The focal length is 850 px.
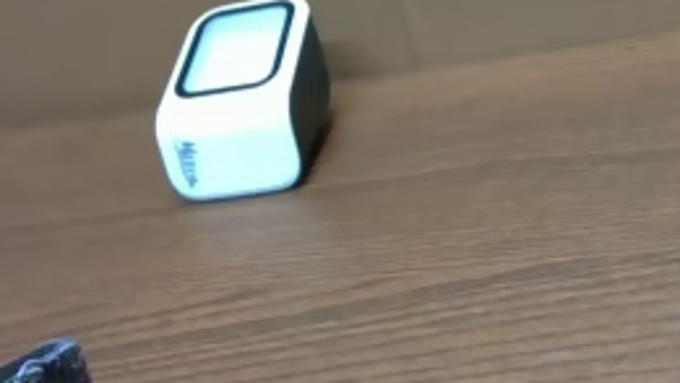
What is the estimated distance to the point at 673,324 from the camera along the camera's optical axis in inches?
13.67

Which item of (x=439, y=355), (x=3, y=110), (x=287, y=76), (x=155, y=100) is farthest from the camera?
(x=3, y=110)

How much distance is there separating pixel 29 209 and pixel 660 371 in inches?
18.19

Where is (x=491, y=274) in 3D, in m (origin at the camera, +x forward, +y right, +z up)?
(0.416, 0.075, -0.041)

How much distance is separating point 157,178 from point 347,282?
226 millimetres

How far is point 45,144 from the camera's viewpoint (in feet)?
2.439

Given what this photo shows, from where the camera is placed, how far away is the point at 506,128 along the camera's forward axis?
1.745ft

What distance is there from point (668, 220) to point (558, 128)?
123 millimetres

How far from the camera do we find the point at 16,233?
614mm

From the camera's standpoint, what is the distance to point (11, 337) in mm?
506

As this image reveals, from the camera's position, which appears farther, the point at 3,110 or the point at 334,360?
the point at 3,110

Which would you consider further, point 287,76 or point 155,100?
point 155,100

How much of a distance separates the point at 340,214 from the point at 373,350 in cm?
12.5

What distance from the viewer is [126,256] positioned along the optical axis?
0.543 m

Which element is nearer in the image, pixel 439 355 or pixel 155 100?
pixel 439 355

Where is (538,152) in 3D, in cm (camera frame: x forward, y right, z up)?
(49.6, 11.8, 2.3)

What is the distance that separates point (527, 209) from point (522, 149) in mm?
63

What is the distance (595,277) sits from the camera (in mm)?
388

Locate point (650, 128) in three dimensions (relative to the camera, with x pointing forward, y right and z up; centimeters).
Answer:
(47.9, 18.3, 3.6)

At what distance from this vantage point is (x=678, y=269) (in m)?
0.375

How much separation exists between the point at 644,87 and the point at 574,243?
0.166 m

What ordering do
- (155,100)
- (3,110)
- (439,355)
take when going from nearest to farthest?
(439,355)
(155,100)
(3,110)

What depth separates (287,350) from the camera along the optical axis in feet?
1.376
